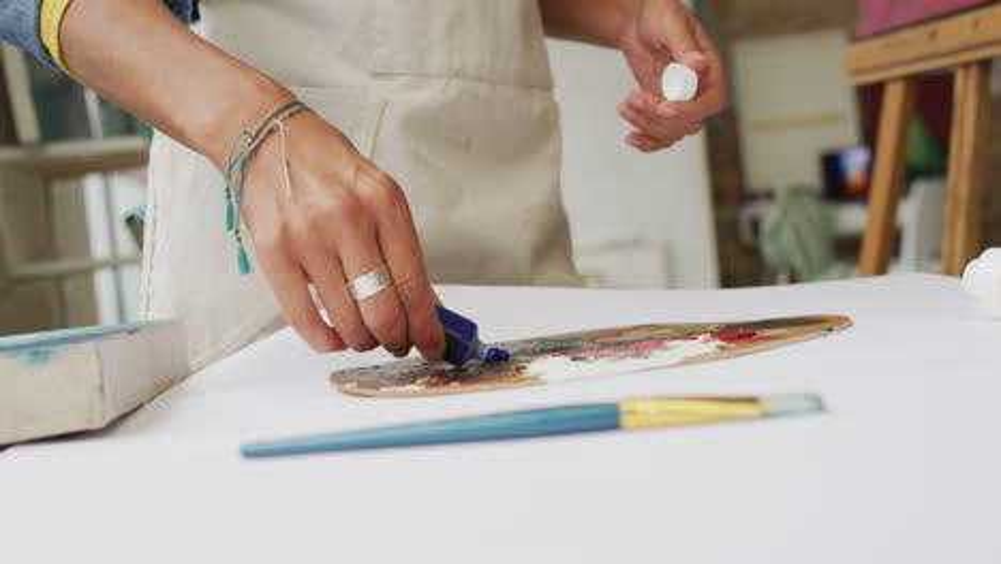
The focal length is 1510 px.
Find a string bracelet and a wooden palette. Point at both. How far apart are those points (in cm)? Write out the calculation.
String bracelet: pixel (238, 169), depth ≈ 72.4 cm
Wooden palette: pixel (587, 353), depth ≈ 70.2 cm
Gap in the image plane ≈ 18.7 cm
Depth gap = 72.4 − 70.2 = 2.2 cm
Distance = √(gap in the image plane² + depth gap²) = √(18.7² + 2.2²) = 18.8 cm
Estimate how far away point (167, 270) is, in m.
0.97
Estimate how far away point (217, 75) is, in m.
0.74
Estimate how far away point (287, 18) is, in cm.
97.7
